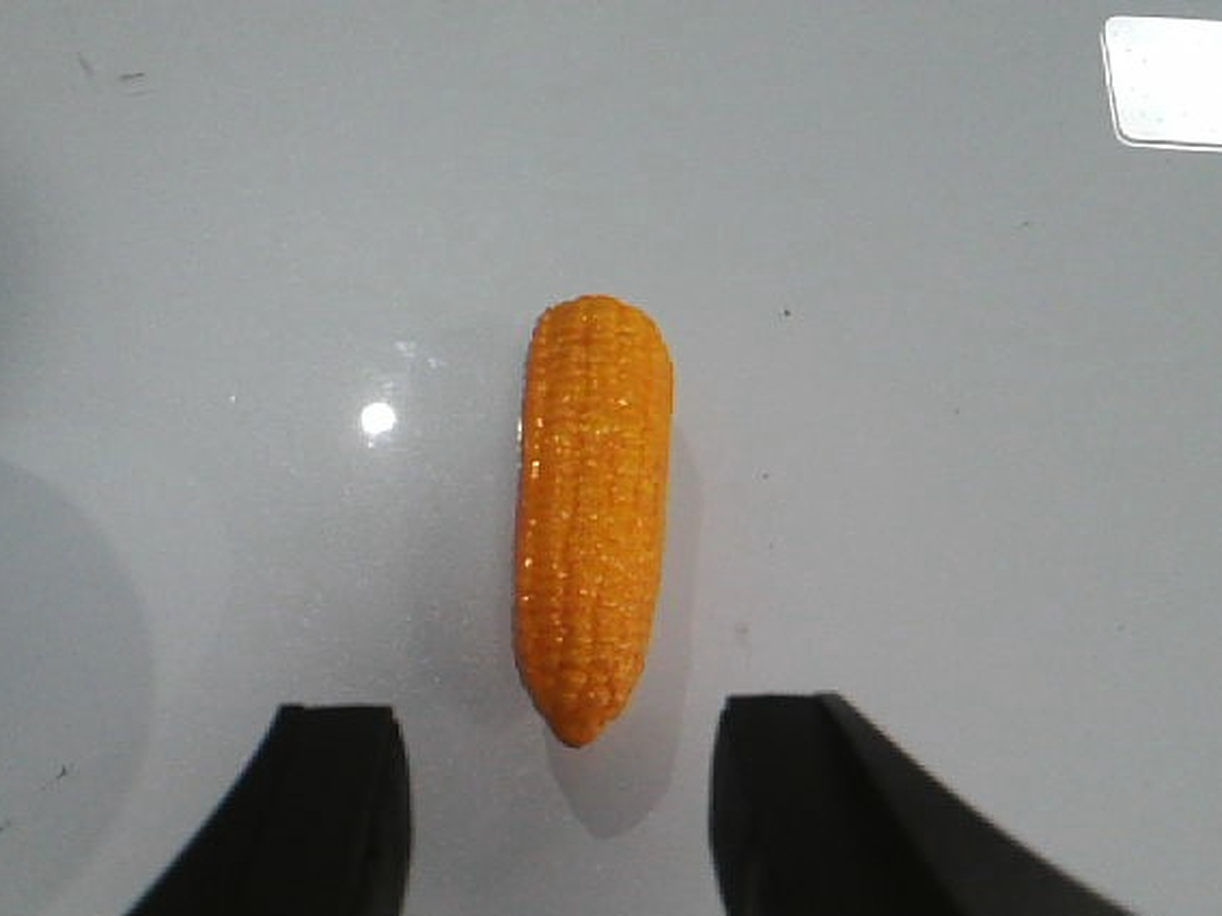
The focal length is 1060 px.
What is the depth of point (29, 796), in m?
0.30
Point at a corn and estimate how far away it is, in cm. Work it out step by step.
Pixel: (600, 382)
Edge pixels: (577, 745), (604, 295)
Size in the image = √((604 − 577)² + (745 − 295)²) = 451 px
Physical size ≈ 13.4 cm
Distance = focal length × physical size / size in the image = 1060 × 13.4 / 451 = 31.5 cm
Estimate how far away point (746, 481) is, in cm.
33.9
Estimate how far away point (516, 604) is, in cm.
29.0
